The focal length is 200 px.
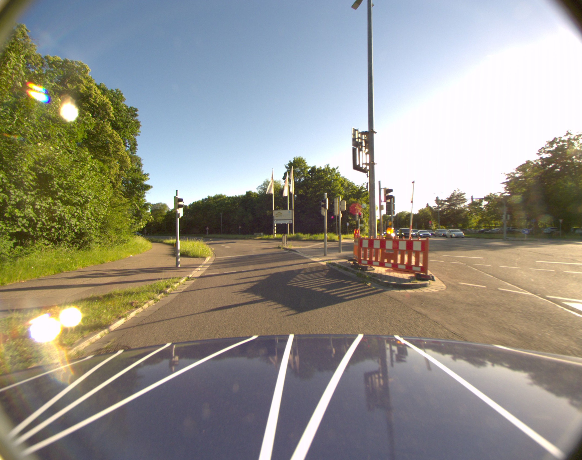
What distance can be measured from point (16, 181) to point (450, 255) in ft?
63.7

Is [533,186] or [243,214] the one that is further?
[243,214]

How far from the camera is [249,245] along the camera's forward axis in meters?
23.0

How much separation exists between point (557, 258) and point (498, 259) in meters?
2.75

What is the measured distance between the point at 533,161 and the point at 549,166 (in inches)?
105

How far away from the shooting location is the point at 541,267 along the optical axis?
7.83 m

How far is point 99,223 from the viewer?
528 inches

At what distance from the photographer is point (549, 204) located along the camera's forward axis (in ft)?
118

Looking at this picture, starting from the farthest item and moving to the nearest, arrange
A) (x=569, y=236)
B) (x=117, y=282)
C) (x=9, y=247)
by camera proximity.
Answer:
(x=569, y=236)
(x=9, y=247)
(x=117, y=282)

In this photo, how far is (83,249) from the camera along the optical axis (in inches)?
471

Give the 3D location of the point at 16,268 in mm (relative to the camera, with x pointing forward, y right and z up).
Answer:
(7198, -9711, -1287)

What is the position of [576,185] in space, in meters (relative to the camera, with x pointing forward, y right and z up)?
(34.74, 48.36, 7.95)

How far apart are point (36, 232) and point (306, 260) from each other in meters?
12.6

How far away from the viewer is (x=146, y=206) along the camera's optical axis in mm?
28317

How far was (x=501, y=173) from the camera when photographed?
6651 centimetres

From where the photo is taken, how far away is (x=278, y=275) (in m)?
7.39

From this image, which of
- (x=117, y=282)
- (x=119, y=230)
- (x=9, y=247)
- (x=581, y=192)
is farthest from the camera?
(x=581, y=192)

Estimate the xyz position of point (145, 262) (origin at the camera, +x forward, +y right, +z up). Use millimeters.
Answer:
(11392, -8164, -1678)

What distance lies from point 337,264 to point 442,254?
24.2ft

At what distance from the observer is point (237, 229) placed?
71.5 meters

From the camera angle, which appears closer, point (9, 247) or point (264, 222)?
point (9, 247)

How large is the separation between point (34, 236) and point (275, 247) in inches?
576

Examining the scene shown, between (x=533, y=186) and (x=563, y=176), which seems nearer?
(x=563, y=176)
